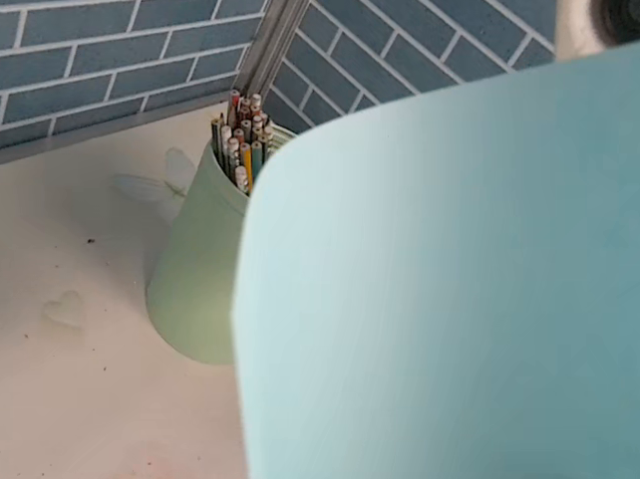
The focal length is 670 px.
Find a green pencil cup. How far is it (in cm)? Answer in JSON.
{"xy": [190, 288], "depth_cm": 50.1}
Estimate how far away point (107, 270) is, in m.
0.554
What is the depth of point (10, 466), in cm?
41.9
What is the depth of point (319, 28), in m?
0.804
